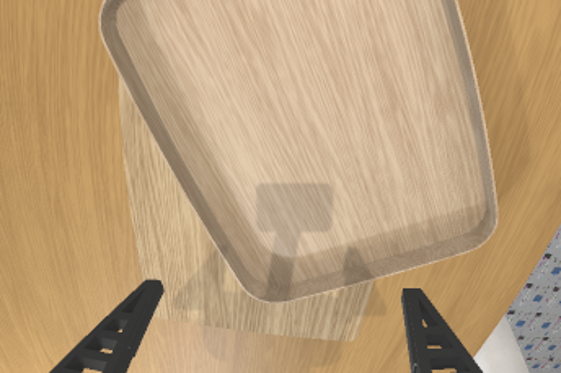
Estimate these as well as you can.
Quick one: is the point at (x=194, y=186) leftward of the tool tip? yep
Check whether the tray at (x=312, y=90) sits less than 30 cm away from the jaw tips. yep
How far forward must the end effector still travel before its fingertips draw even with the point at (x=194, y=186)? roughly 17.7 cm
